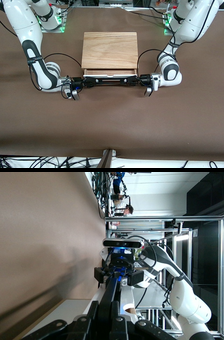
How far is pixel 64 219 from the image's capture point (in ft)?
1.419

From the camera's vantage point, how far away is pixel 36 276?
0.289m

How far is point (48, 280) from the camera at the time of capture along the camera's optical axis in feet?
1.110

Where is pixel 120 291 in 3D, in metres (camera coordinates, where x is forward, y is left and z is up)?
(0.238, -0.012, -0.059)

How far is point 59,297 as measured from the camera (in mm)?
399

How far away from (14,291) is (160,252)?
513 millimetres

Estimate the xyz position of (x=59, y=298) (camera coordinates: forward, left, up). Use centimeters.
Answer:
(39.7, 15.7, -11.9)

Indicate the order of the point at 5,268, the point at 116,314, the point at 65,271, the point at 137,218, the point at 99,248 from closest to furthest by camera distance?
the point at 116,314, the point at 5,268, the point at 65,271, the point at 99,248, the point at 137,218

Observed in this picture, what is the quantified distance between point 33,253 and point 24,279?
2.21 inches

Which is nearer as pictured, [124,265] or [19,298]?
[19,298]

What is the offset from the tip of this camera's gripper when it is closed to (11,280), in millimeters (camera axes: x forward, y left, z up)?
(60, 159, 25)

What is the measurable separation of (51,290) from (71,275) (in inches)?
5.27

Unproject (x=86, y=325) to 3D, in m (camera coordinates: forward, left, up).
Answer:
(0.108, 0.021, -0.054)

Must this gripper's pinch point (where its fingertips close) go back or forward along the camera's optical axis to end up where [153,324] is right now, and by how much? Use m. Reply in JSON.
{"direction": "back", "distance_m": 0.056}

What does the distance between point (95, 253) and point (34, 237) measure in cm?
63.9

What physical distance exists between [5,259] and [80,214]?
0.423m

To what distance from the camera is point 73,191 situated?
505mm

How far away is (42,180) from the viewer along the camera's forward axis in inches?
12.17

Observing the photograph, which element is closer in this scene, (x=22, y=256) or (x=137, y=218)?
(x=22, y=256)

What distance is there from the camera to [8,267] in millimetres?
217

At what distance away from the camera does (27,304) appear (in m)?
0.263

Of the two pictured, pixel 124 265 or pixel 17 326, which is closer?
pixel 17 326

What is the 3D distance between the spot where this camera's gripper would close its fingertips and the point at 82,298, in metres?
0.486

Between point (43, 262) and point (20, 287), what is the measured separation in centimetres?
8.2

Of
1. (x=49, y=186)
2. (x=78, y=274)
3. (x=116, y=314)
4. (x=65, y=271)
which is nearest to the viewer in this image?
(x=116, y=314)

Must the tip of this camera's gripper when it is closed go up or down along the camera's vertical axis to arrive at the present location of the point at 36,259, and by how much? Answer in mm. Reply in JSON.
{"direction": "up", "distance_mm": 58}

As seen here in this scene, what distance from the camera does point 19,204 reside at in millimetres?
240
